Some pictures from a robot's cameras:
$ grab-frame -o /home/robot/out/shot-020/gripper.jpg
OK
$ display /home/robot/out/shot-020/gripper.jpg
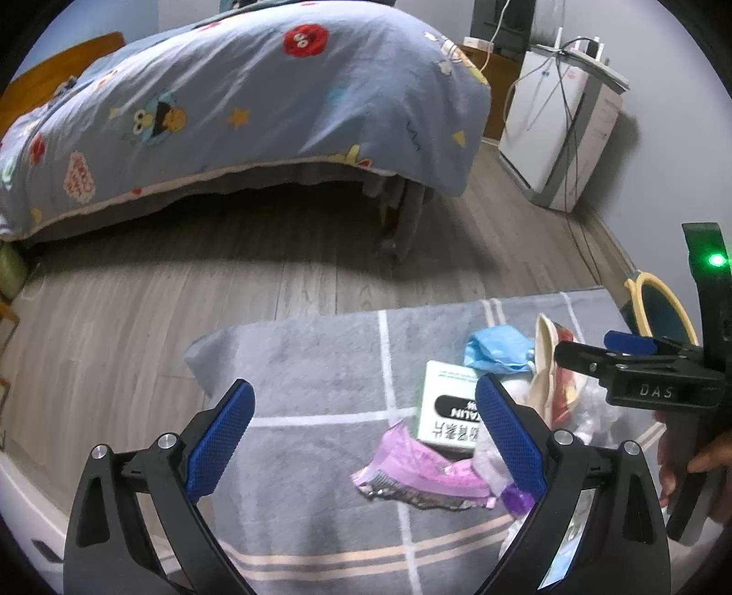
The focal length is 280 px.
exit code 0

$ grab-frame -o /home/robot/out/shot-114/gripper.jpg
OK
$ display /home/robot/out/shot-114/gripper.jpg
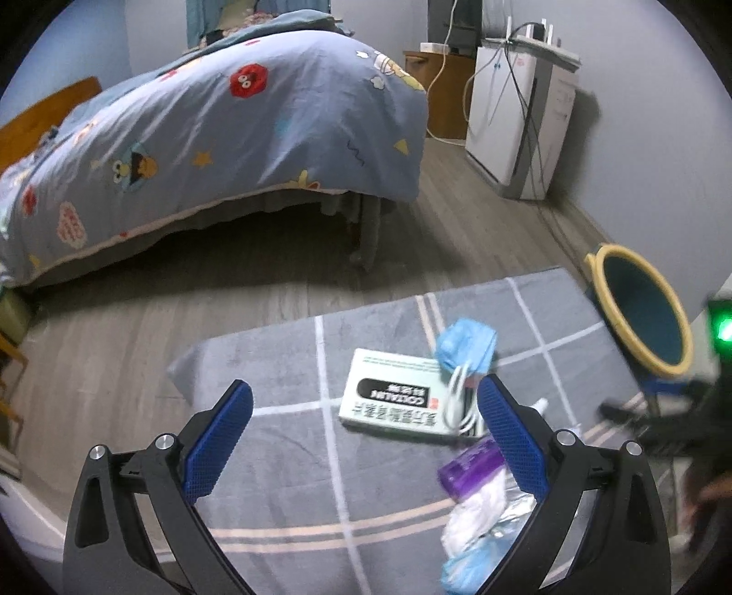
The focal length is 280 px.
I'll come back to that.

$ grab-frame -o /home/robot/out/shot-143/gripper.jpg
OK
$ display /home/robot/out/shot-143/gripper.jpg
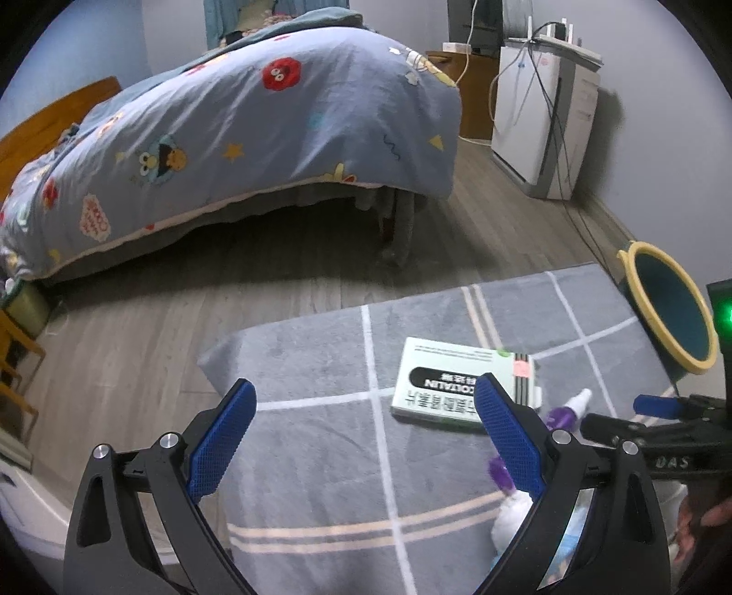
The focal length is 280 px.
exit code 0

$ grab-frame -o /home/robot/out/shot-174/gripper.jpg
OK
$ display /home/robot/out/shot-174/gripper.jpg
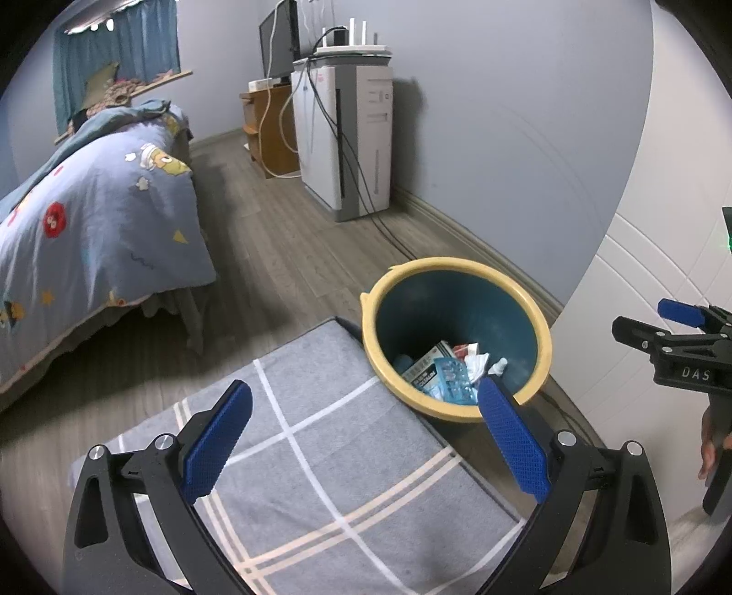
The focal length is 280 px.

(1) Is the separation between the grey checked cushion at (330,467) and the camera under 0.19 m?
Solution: No.
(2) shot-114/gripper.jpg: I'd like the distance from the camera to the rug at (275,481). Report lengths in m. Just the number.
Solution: 0.201
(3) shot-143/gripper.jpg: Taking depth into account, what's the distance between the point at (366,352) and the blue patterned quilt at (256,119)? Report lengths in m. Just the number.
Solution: 0.484
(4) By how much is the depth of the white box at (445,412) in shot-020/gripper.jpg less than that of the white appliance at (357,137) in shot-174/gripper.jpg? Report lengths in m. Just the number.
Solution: 0.605
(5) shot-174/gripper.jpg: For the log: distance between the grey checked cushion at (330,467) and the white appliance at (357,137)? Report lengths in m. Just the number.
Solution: 0.898
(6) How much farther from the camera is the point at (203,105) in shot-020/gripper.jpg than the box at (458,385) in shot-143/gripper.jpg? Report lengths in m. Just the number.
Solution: 0.140
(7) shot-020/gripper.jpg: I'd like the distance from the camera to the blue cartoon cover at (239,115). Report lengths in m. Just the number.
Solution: 0.391
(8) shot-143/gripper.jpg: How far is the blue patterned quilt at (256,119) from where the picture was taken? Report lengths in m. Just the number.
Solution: 0.433
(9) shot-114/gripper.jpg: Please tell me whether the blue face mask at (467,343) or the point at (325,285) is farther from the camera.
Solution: point at (325,285)
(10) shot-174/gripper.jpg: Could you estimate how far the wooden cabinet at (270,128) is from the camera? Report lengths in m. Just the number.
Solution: 1.165
